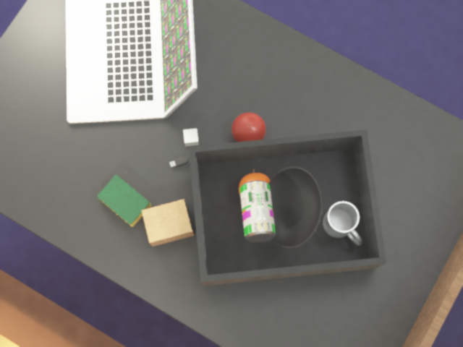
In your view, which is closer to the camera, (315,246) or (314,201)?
(314,201)

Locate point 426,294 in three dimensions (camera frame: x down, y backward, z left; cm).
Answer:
(27.7, -165.7, -44.6)

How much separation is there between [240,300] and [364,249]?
0.309 meters

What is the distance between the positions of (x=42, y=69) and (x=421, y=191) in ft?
3.164

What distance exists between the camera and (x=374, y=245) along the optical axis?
5.240 feet

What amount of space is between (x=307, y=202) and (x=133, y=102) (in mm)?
497

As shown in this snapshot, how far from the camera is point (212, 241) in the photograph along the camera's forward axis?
168.3 cm

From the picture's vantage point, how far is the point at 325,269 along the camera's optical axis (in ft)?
5.089

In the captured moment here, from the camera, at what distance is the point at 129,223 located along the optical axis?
1.659m

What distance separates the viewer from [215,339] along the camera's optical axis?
1.637 metres

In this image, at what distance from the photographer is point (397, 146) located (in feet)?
5.690

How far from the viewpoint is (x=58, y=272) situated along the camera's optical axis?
8.187 feet

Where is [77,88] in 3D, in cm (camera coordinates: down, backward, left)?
(-20.6, -175.7, 37.5)

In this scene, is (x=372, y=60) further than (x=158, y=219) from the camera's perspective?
Yes

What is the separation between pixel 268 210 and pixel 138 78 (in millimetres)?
483

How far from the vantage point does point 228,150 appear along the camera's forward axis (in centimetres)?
162.7
